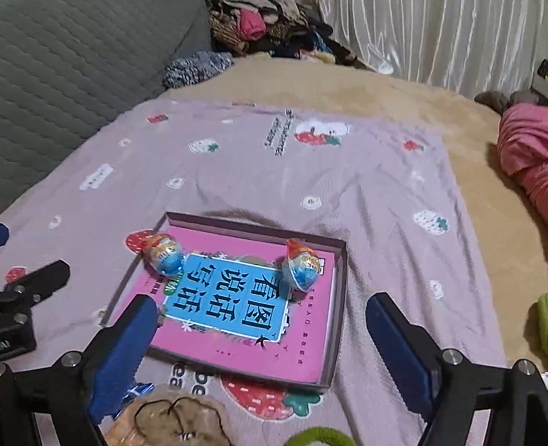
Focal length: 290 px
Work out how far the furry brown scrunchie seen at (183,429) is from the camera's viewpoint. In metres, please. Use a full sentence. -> The range from the camera to the furry brown scrunchie seen at (183,429) is 0.235 metres.
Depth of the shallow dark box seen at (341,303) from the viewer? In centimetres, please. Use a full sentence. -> Measured from the camera, the shallow dark box seen at (341,303) is 37.4 centimetres away.
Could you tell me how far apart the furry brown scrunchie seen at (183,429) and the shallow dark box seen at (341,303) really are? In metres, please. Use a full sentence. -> The vector from the furry brown scrunchie seen at (183,429) to the shallow dark box seen at (341,303) has a length of 0.250 metres.
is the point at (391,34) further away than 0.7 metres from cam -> yes
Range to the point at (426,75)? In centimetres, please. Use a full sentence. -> The distance between the lens and the point at (426,75) is 201.7 centimetres.
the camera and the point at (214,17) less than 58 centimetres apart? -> no
